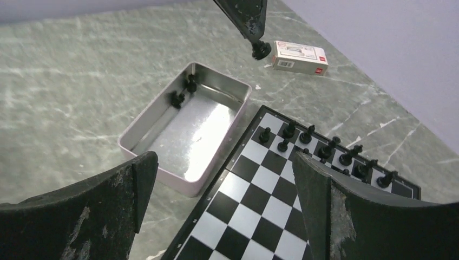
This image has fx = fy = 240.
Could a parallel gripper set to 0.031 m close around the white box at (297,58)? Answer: no
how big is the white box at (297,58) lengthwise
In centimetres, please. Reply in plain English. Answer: The length of the white box at (297,58) is about 11.4 cm.
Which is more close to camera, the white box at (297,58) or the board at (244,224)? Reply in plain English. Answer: The white box at (297,58) and the board at (244,224) differ in depth, and the closer of them is the board.
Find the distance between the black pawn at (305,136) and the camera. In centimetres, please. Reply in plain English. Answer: The z-distance from the camera to the black pawn at (305,136) is 37.2 cm.
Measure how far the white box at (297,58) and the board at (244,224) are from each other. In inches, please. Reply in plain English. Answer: Taking depth into account, the white box at (297,58) and the board at (244,224) are 13.4 in apart.
